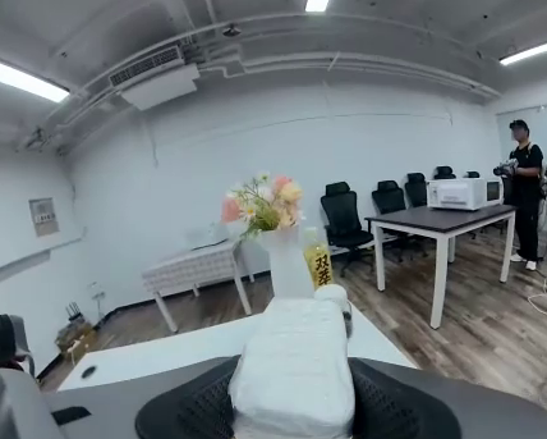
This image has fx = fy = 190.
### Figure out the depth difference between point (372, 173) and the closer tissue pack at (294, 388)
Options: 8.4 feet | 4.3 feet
8.4 feet

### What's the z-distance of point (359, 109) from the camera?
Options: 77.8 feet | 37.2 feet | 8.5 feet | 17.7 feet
8.5 feet

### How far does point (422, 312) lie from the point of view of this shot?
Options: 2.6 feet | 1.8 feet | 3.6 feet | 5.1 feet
3.6 feet

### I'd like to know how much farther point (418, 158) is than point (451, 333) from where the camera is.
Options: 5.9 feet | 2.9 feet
5.9 feet

